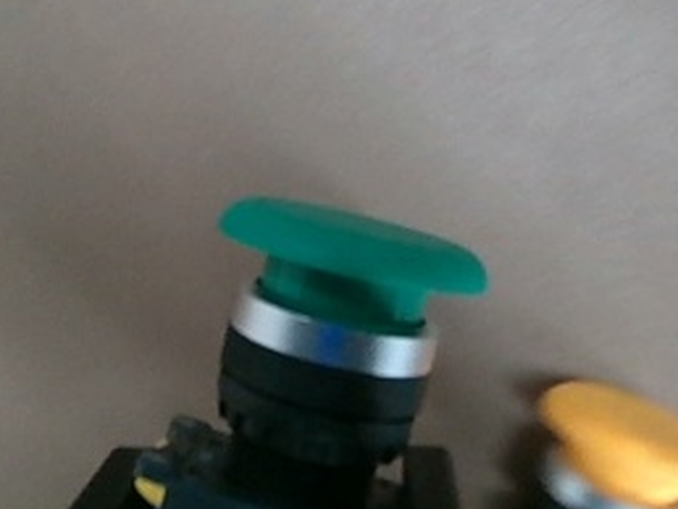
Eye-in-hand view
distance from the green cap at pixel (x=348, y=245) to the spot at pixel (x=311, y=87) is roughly 0.083m
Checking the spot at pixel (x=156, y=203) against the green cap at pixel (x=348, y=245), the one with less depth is the green cap at pixel (x=348, y=245).
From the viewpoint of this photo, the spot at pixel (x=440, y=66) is 0.213m away.
